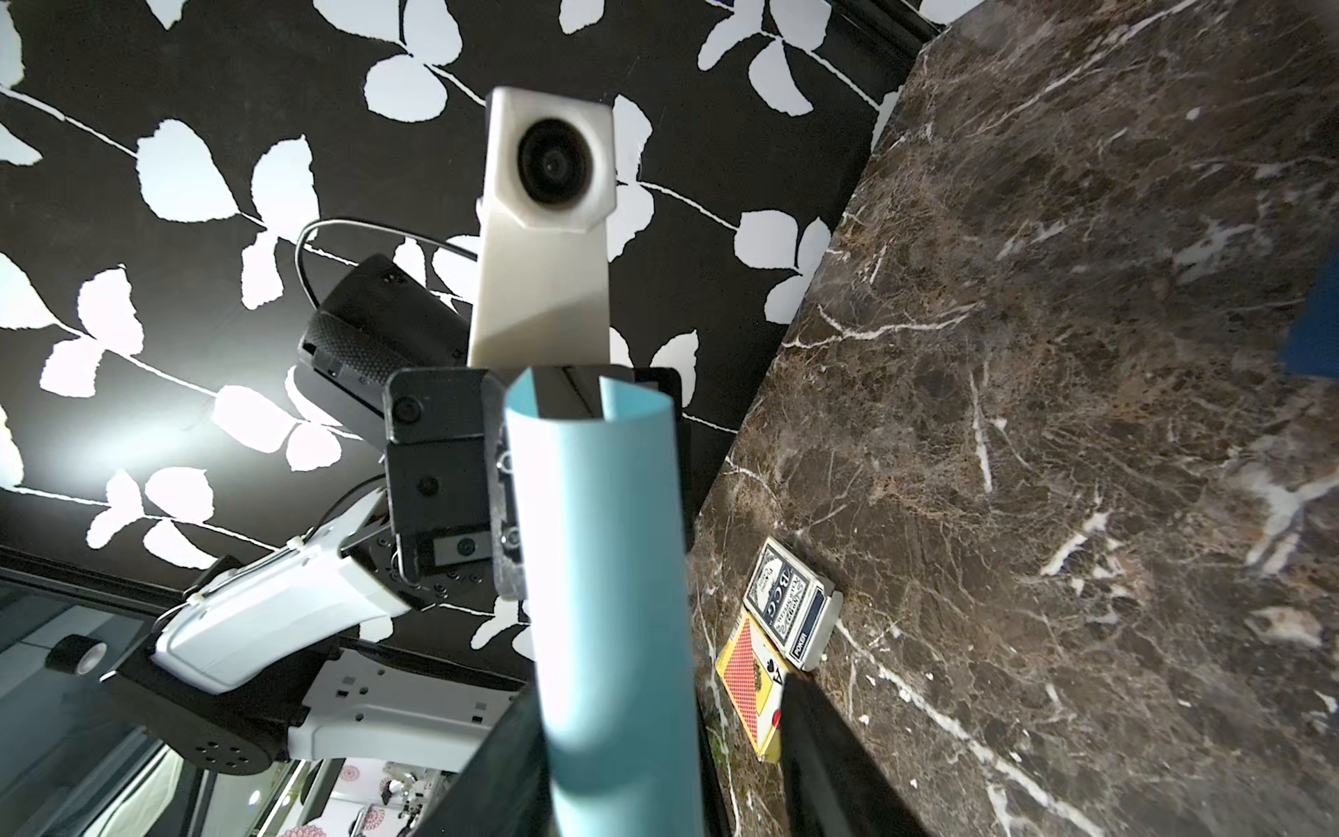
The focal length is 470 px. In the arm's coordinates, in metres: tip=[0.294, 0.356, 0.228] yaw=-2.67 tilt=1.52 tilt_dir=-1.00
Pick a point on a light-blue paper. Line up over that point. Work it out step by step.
Light-blue paper: pixel (639, 710)
Spot straight below the gripper: below the image
Offset right in the image ≈ 0.019 m
Offset up in the image ≈ -0.015 m (as if seen from straight overhead; perspective puts the point's pixel above the landing spot)
Image right, in the arm's axes = (cos(yaw), sin(yaw)) = (cos(-2.67), sin(-2.67)) = (-0.891, -0.454)
Image up, in the arm's axes = (-sin(yaw), cos(yaw)) = (0.454, -0.891)
Move = offset right · image right + offset up · image up = 0.019 · (-0.891, -0.454) + (-0.015) · (0.454, -0.891) = (-0.024, 0.005) m
Goal = tip + move = (0.294, 0.356) + (-0.024, 0.005) = (0.270, 0.361) m
Length of the move = √((-0.024)² + 0.005²) = 0.025 m
Lined up before moving (within 0.02 m)? 0.025 ≥ 0.02, so no
